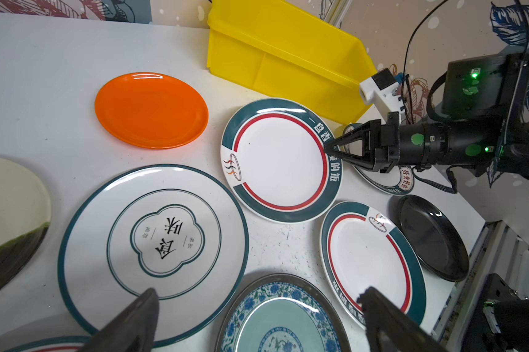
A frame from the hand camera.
Moving straight along its axis, the tool tip reaches the level of the blue-patterned plate seen at column 282, row 326 after 7.5 cm.
Moving straight along its axis, the tool tip reaches the level of the yellow plastic bin seen at column 278, row 51 after 36.6 cm.
Moving straight along its axis, the tool tip reaches the level of the black plate seen at column 429, row 231 after 25.1 cm.
Moving straight along its axis, the tool tip reaches the level of the white dark-rimmed plate seen at column 284, row 178 after 24.5 cm.
